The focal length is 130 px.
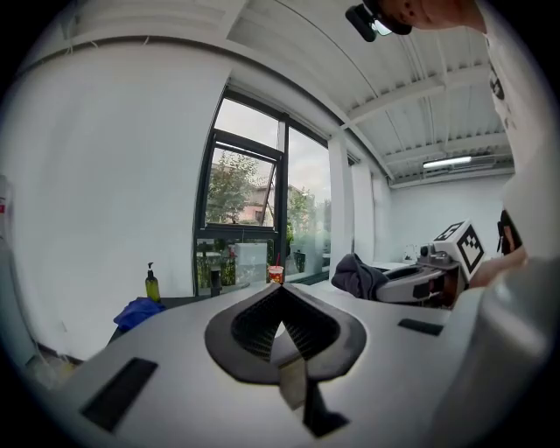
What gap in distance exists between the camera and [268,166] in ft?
4.38

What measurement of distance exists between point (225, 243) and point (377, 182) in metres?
3.29

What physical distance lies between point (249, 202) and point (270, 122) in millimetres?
1050

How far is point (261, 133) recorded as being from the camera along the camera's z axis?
4.309 feet

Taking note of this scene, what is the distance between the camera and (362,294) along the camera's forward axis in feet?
0.47

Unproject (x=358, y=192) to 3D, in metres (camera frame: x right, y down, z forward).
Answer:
(1.484, -0.560, 2.278)

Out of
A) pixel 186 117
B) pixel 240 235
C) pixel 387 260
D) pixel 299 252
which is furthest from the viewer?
pixel 387 260

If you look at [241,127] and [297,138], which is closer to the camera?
[241,127]

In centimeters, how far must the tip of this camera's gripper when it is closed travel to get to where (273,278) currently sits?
66.0

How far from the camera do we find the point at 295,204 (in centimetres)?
158.0

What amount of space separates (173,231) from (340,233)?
165.0 centimetres

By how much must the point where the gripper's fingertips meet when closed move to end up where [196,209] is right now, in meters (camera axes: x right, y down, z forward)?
(-0.597, -0.136, 0.726)

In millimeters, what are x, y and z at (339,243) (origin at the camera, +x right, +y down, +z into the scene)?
(741, 283, 1578)

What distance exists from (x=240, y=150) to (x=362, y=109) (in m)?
1.75

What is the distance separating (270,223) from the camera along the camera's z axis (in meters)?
1.34

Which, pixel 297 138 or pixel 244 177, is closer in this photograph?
pixel 244 177

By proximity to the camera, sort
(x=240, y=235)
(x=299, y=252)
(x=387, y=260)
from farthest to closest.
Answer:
(x=387, y=260)
(x=299, y=252)
(x=240, y=235)

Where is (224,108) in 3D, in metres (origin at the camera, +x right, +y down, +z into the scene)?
(-0.582, -1.182, 1.063)

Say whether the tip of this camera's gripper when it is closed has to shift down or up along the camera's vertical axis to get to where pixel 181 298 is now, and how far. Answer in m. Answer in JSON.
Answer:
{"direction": "down", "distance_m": 0.367}

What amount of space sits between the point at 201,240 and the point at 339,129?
2.25 metres

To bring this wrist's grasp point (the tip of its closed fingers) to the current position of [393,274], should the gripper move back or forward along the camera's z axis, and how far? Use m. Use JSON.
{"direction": "forward", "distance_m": 0.063}

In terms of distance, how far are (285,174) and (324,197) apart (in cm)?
87.3

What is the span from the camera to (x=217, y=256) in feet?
3.59

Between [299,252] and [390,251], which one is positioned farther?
[390,251]

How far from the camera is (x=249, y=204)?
3.981 feet

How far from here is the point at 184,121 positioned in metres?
0.61

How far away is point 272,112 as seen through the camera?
52.23 inches
